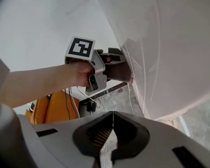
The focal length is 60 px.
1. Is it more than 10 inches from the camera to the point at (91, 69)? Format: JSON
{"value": false}
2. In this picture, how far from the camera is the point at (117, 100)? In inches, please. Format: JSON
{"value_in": 32.2}
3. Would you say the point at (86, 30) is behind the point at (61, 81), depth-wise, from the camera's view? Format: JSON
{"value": true}
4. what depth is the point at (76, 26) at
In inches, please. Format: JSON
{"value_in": 12.4}
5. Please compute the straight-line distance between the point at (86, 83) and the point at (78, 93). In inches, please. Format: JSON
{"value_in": 31.2}
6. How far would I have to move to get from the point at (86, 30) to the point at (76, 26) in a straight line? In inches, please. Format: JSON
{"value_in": 2.8}
